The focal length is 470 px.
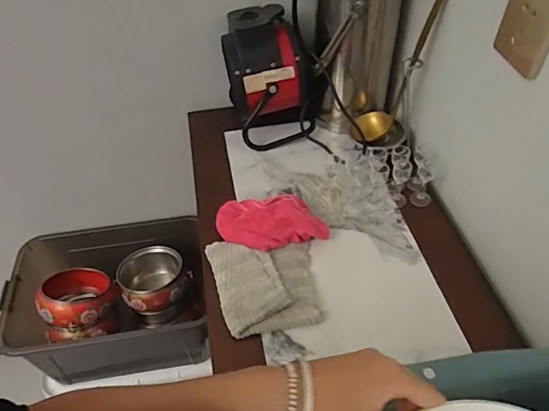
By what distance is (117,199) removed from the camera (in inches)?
49.90

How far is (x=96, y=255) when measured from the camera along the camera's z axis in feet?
4.319

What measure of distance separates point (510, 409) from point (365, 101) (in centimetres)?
74.9

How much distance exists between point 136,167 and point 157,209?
5.48 inches

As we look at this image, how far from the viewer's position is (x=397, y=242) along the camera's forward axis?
30.49 inches

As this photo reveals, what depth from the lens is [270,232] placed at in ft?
2.479

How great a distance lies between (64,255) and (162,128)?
0.455 metres

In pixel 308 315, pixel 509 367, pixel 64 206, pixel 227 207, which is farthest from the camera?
pixel 64 206

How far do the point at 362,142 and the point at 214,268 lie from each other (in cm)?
38.0

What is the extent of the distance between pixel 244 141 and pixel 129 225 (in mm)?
525

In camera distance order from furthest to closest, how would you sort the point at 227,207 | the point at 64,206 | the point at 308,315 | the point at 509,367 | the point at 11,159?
the point at 64,206 → the point at 11,159 → the point at 227,207 → the point at 308,315 → the point at 509,367

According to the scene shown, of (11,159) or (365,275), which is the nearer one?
(365,275)

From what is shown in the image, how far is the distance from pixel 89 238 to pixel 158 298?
0.285 meters

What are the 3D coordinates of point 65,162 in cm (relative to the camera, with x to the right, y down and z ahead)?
(-52.4, -10.8, 116.5)

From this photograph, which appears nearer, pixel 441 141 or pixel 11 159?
pixel 441 141

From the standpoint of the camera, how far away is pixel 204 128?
1.104 metres

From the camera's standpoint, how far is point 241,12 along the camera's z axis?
91.7 centimetres

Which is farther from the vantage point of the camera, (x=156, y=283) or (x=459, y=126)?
(x=156, y=283)

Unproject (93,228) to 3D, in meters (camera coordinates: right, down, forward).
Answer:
(-0.504, 0.066, 1.290)

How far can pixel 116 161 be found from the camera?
1.205 m

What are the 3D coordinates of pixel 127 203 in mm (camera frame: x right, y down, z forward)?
(-405, -5, 1281)

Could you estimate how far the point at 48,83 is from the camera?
0.941m

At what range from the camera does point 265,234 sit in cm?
75.5
